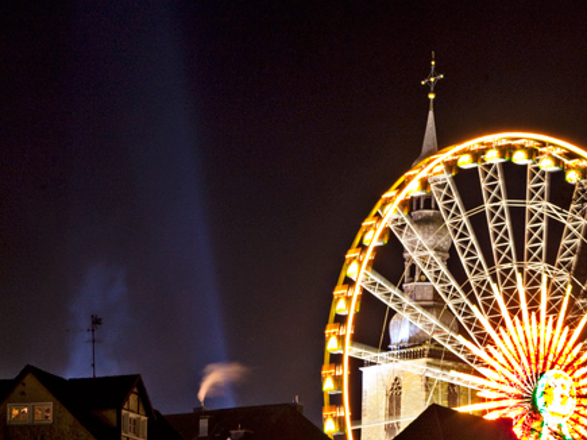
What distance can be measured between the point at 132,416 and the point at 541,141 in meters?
20.6

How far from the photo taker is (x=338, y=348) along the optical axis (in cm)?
7083

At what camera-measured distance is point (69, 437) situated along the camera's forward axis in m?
48.8

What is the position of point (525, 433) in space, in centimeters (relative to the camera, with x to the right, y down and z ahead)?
(750, 691, 6322)

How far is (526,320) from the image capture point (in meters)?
64.9

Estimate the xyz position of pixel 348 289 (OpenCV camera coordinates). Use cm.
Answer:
(198, 249, 7012)

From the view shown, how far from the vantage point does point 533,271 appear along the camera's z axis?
6665cm

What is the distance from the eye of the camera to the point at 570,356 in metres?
63.5

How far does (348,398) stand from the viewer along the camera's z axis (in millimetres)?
70330

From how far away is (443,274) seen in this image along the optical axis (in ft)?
226

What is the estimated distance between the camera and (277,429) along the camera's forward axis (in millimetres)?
73816

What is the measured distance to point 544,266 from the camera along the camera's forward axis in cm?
6572

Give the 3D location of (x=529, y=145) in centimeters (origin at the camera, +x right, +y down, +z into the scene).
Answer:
(785, -248, 6550)
